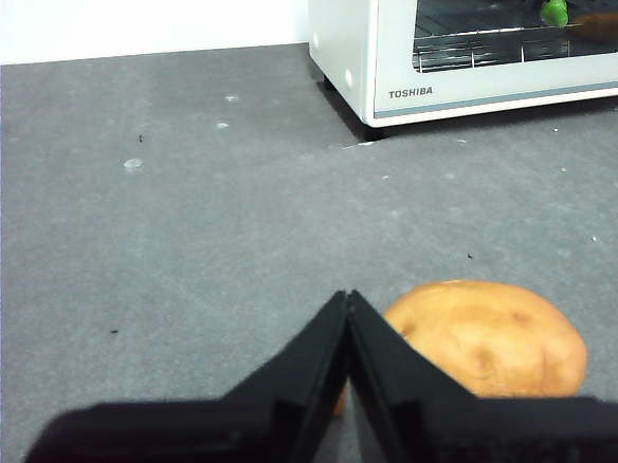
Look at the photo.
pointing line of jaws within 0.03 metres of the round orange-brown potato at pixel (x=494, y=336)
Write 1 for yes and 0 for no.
0
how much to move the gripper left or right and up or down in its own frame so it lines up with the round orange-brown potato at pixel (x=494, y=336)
5.6 centimetres right, 3.9 centimetres down
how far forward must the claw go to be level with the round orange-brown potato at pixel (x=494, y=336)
5.1 centimetres
